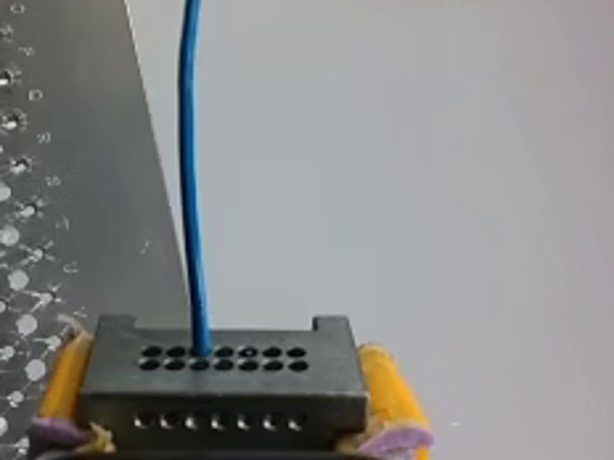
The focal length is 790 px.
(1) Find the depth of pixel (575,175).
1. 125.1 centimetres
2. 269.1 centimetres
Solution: 1
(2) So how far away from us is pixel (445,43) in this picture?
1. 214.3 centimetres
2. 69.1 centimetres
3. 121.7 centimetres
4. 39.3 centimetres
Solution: 3
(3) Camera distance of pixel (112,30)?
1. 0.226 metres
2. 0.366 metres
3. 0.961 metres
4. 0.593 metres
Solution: 2
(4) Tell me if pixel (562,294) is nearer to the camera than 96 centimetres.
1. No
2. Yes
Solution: 1
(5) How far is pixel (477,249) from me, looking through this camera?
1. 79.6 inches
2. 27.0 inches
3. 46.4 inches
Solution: 3
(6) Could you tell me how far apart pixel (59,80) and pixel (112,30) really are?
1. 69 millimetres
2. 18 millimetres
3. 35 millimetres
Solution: 3
